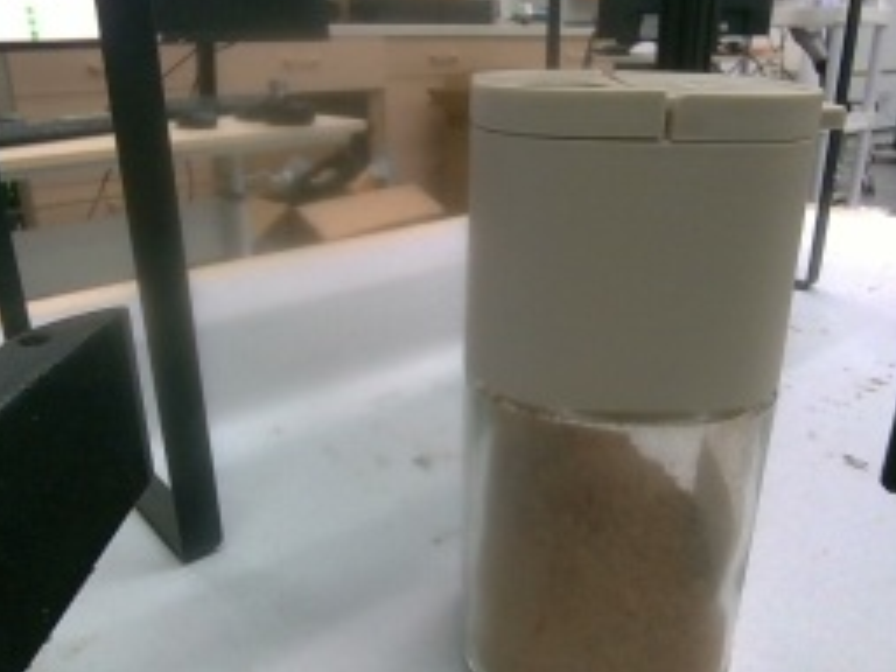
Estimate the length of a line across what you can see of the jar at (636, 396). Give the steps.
True size ≈ 5.5 cm
Opposite edges: (466, 392), (774, 401)
Size in the image = √((774 - 466)² + (401 - 392)²) = 308 px
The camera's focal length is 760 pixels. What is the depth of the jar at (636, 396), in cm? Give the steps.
Distance = focal length × true size / size in the image = 760 × 5.5 / 308 = 13.6 cm
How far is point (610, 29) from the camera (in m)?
2.251
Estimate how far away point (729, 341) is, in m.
0.127
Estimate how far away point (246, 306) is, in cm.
40.2
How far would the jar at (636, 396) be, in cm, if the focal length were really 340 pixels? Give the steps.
Distance = focal length × true size / size in the image = 340 × 5.5 / 308 = 6.1 cm
